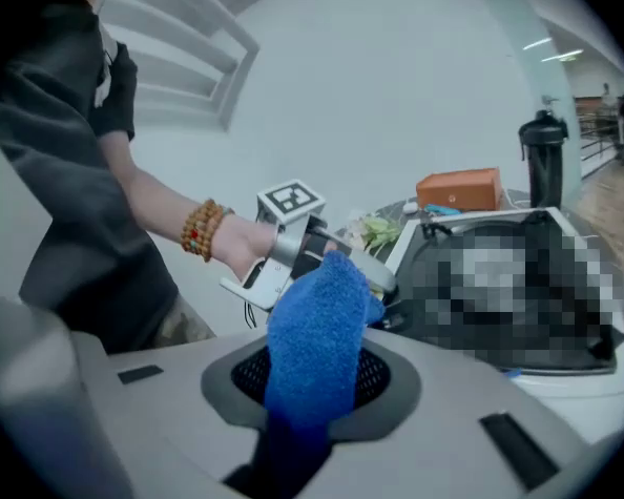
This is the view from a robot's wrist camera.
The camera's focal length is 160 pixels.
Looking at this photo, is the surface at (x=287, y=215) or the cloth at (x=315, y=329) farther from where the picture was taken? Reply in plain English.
Out of the surface at (x=287, y=215) and the cloth at (x=315, y=329), the one further from the camera is the surface at (x=287, y=215).

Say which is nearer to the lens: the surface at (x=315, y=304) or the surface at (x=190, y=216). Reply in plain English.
Between the surface at (x=315, y=304) and the surface at (x=190, y=216), the one closer to the camera is the surface at (x=315, y=304).

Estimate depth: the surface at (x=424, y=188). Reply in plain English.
Relative to the camera, the surface at (x=424, y=188) sits at a depth of 42.3 centimeters.

